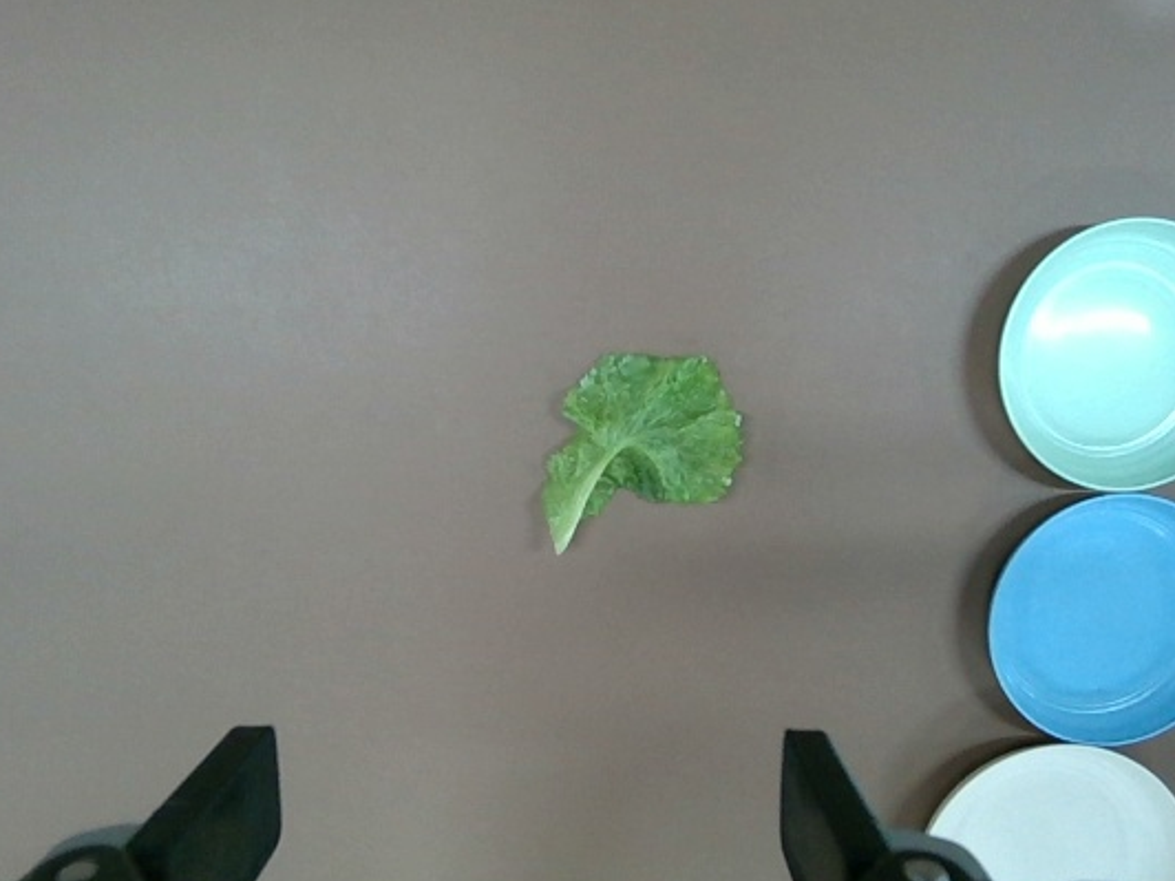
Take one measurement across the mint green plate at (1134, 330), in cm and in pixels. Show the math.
Physical size ≈ 19.7 cm
Edge pixels: (1130, 219), (1130, 489)
Size in pixels = 489 − 219 = 270 px
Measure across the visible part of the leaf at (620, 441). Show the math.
Physical size ≈ 14.1 cm
Edge pixels: (548, 466), (730, 404)
Size in pixels = √((730 − 548)² + (466 − 404)²) = 192 px
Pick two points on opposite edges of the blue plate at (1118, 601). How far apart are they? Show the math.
Physical size ≈ 19.8 cm
Edge pixels: (1116, 495), (1116, 742)
Size in pixels = 742 − 495 = 247 px
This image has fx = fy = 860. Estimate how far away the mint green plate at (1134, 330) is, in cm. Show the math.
Depth = focal length × physical size ÷ size in pixels = 860 × 19.7 ÷ 270 = 62.7 cm
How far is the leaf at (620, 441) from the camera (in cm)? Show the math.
Depth = focal length × physical size ÷ size in pixels = 860 × 14.1 ÷ 192 = 63.2 cm
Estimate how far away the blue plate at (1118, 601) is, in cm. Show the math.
Depth = focal length × physical size ÷ size in pixels = 860 × 19.8 ÷ 247 = 68.9 cm
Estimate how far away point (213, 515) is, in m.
0.629
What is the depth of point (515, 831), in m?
0.673
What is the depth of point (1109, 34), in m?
0.616
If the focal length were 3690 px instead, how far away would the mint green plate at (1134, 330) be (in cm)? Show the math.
Depth = focal length × physical size ÷ size in pixels = 3690 × 19.7 ÷ 270 = 269.2 cm
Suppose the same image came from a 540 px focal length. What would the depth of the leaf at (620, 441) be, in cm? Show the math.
Depth = focal length × physical size ÷ size in pixels = 540 × 14.1 ÷ 192 = 39.7 cm
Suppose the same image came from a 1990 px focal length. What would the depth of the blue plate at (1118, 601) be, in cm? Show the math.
Depth = focal length × physical size ÷ size in pixels = 1990 × 19.8 ÷ 247 = 159.5 cm
